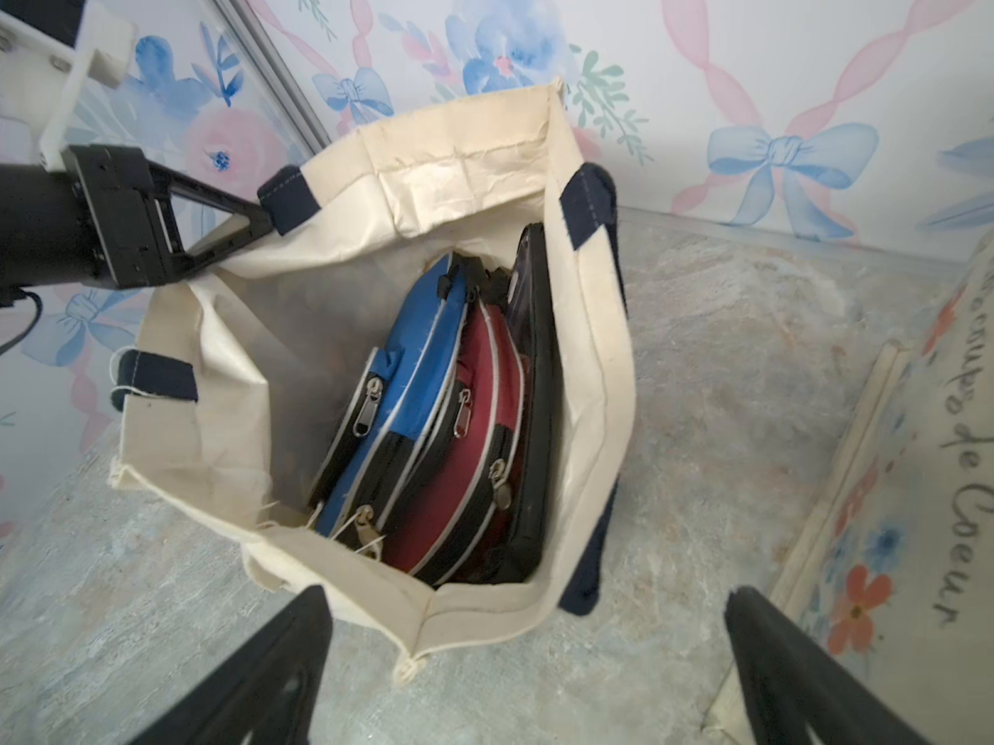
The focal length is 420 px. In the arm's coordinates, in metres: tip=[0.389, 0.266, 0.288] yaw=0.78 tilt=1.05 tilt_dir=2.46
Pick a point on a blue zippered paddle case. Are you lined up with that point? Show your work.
Blue zippered paddle case: at (406, 383)
Spot straight below the gripper: (606, 649)
Error right in the image ≈ -0.119 m
Error up in the image ≈ 0.143 m
Image right, in the arm's axes = (cos(yaw), sin(yaw)) = (cos(0.78), sin(0.78)) = (0.711, 0.703)
Image up, in the arm's axes = (-sin(yaw), cos(yaw)) = (-0.703, 0.711)
Move = error right × image right + error up × image up = -0.119 × (0.711, 0.703) + 0.143 × (-0.703, 0.711) = (-0.185, 0.018) m
New position = tip + move = (0.389, 0.266) + (-0.185, 0.018) = (0.204, 0.284) m
Length of the move = √((-0.185)² + 0.018²) = 0.186 m
Lined up (within 0.02 m)? 0.186 ≥ 0.02, so no
